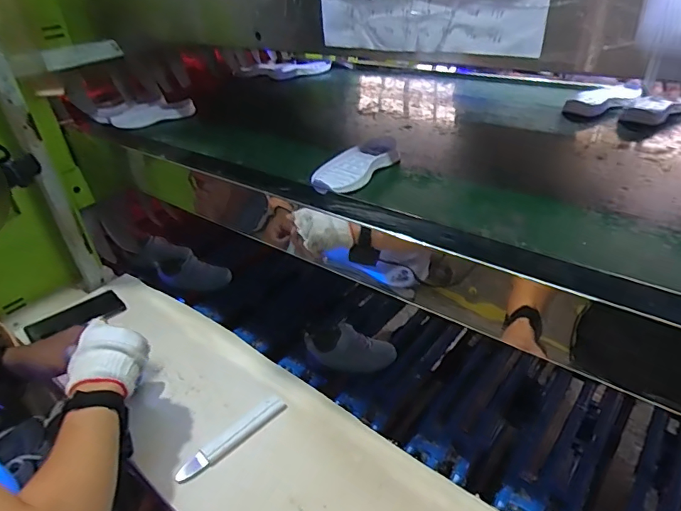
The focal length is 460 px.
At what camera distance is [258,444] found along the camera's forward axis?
640 mm

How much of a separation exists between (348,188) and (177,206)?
70.5 cm

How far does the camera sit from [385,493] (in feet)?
1.854

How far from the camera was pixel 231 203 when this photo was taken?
1346 mm

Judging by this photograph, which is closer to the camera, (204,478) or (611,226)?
(611,226)

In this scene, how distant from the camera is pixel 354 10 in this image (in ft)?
1.672

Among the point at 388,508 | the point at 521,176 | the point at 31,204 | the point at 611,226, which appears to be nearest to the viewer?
the point at 611,226

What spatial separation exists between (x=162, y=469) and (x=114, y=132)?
0.620 m

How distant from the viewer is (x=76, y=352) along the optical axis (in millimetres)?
593

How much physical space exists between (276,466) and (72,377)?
0.281m

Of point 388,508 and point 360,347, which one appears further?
point 360,347

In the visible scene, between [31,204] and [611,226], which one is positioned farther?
[31,204]

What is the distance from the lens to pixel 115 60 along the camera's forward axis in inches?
35.38

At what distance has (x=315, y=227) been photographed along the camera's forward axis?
2.784 ft

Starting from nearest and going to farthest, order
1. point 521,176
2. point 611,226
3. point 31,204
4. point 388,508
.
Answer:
point 611,226
point 388,508
point 521,176
point 31,204

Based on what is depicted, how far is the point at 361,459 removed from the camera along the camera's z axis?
60.0 centimetres

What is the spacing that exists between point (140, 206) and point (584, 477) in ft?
3.376

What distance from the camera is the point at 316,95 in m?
1.201

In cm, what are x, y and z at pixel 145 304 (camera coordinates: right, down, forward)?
(-38.9, 9.8, 91.8)

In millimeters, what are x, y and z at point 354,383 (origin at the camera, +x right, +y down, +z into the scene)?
(24, 225, 813)

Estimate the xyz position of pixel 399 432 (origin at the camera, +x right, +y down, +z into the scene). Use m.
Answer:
(0.115, 0.344, 0.895)

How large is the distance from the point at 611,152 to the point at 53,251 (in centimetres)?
110.8

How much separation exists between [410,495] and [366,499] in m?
0.055
